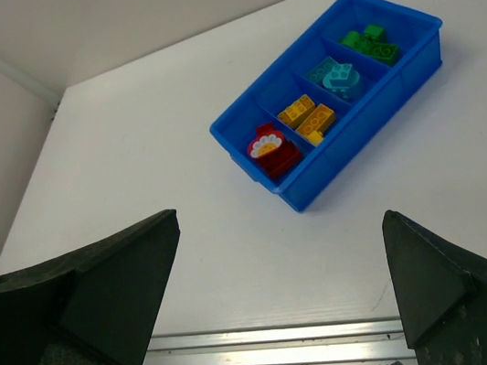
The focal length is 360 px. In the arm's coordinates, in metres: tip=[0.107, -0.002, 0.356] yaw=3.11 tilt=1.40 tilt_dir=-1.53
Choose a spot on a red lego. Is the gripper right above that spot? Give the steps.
Red lego: at (273, 153)
Where the gripper would land: (405, 321)
Error right in the picture ≈ -0.154 m
Error up in the picture ≈ 0.240 m
Picture right, in the arm's axes = (cos(yaw), sin(yaw)) = (cos(3.11), sin(3.11)) = (-1.000, 0.032)
Picture up, in the arm's axes = (-sin(yaw), cos(yaw)) = (-0.032, -1.000)
Move = error right × picture right + error up × picture up = -0.154 × (-1.000, 0.032) + 0.240 × (-0.032, -1.000) = (0.146, -0.245) m
New position = tip + move = (0.107, -0.002) + (0.146, -0.245) = (0.253, -0.247) m
Length of the move = √(0.146² + (-0.245)²) = 0.285 m
Lined up (within 0.02 m)? 0.285 ≥ 0.02, so no
